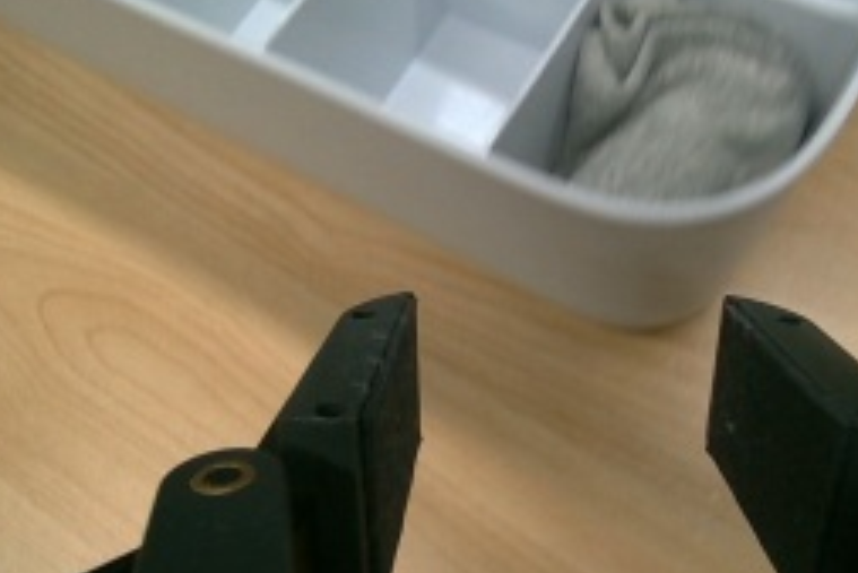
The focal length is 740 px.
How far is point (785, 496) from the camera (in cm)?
8.5
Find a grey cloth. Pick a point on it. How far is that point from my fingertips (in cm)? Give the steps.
Where the fingertips would meet: at (565, 371), depth ≈ 11.2 cm
Grey cloth: at (690, 100), depth ≈ 17.3 cm
Forward = object depth - fingertip depth = 17.3 - 11.2 = 6.1 cm
Right of the fingertips ≈ 3.4 cm
Down from the fingertips ≈ -6.0 cm
Straight-line distance = √(forward² + right² + down²) = √(6.1² + 3.4² + (-6.0)²) = 9.2 cm
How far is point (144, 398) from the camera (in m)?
0.21
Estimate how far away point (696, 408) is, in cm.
19.1
